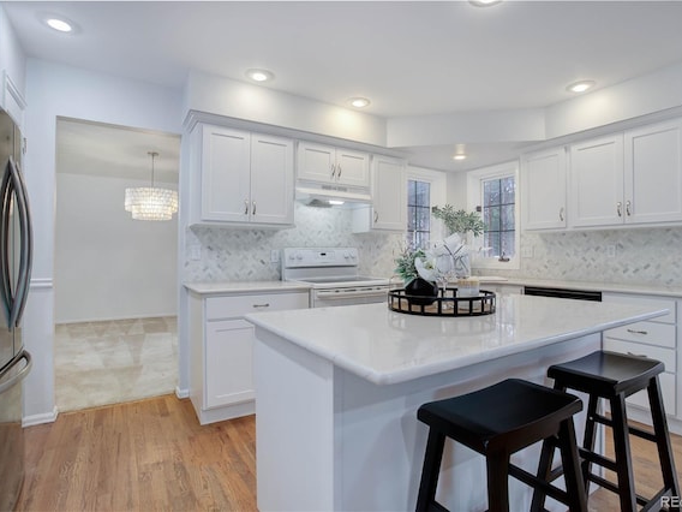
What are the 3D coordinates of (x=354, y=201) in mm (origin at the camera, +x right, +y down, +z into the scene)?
(129, -494, 3523)

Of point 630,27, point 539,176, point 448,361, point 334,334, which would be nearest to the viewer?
point 448,361

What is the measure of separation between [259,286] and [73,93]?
1.91 meters

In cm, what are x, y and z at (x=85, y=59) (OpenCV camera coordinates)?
(-174, -134, 273)

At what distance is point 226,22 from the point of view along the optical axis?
2.23 m

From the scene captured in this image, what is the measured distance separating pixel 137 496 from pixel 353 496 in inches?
52.0

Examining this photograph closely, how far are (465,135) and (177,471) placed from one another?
10.9 ft

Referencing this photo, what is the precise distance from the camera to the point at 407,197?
4297 mm

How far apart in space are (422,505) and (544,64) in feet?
9.12

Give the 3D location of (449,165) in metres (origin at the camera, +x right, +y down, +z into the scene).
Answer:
(1.24, -1.03, 4.39)

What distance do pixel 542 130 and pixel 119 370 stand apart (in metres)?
4.49

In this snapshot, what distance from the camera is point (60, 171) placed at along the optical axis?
19.6 ft

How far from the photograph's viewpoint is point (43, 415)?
8.95 ft

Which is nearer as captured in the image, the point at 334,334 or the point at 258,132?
the point at 334,334

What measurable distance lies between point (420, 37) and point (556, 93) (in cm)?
146

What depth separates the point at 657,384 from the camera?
154 centimetres

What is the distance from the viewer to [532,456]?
161 cm

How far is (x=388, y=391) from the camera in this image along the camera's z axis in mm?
1205

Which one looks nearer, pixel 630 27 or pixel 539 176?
pixel 630 27

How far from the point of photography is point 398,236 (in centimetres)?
427

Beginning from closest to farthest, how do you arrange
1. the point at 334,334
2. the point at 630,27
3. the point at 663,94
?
the point at 334,334 → the point at 630,27 → the point at 663,94

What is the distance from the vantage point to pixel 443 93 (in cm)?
310

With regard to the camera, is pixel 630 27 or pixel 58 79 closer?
pixel 630 27
